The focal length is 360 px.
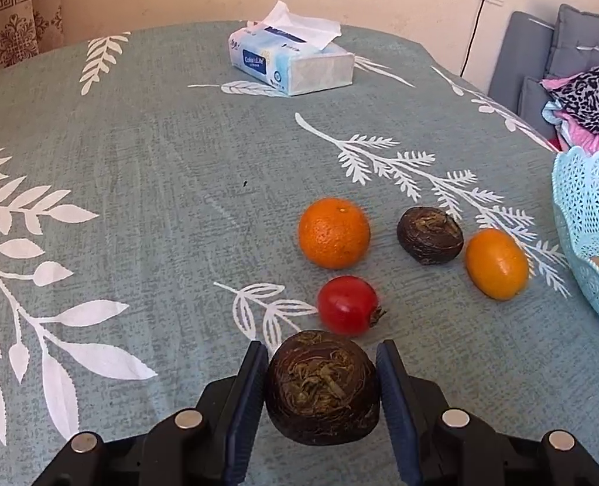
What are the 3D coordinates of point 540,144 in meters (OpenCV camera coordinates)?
(0.278, -0.119, 0.343)

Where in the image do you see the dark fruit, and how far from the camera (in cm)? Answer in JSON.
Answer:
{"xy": [321, 387], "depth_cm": 10.1}

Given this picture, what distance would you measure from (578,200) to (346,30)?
1.461 feet

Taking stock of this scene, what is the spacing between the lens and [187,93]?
331 mm

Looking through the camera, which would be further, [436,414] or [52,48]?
[52,48]

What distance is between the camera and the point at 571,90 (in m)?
1.09

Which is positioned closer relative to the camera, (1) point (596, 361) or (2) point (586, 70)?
(1) point (596, 361)

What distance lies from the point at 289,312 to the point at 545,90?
156.6 cm

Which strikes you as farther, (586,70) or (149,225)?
(586,70)

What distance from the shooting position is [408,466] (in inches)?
2.62

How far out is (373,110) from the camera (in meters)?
0.34

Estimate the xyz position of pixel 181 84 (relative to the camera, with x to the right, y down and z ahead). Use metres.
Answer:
(-0.128, -0.170, 0.346)

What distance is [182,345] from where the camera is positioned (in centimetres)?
15.8

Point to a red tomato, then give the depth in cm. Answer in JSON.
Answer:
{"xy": [347, 304], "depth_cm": 15.9}

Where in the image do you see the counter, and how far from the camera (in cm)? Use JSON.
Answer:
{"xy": [120, 199], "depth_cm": 22.3}

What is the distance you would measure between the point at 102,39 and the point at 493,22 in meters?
1.49

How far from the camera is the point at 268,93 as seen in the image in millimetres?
347

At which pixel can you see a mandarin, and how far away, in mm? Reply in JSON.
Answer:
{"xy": [334, 233], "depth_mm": 183}

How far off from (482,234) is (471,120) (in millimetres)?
238

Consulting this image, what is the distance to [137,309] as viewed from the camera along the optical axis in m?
0.17

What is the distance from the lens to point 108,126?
283 millimetres
